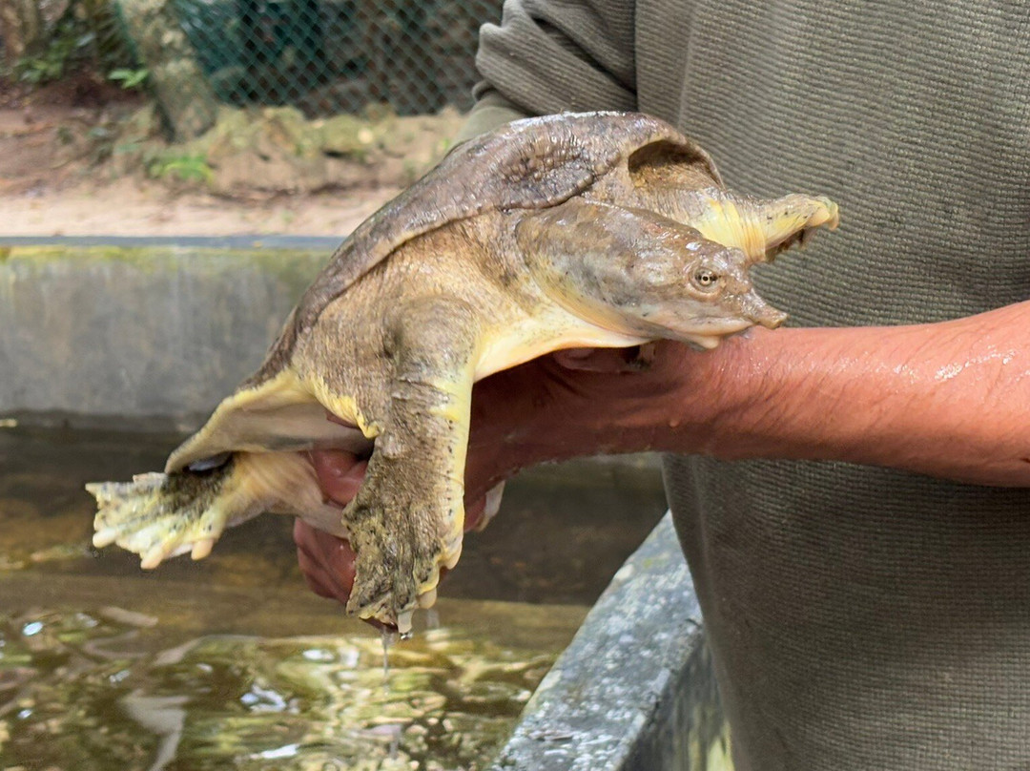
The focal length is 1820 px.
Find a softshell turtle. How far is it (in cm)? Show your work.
Pixel: (453, 329)
Opposite edges: (98, 545), (710, 164)
Size in the image = sqrt((710 - 98)**2 + (545 - 164)**2) = 721 px
Actual size ~ 29.0 cm
Distance = focal length * actual size / size in the image = 1820 * 29.0 / 721 = 73.2 cm
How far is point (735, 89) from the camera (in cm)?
89.2
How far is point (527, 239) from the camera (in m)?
0.719
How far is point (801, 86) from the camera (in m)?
0.861
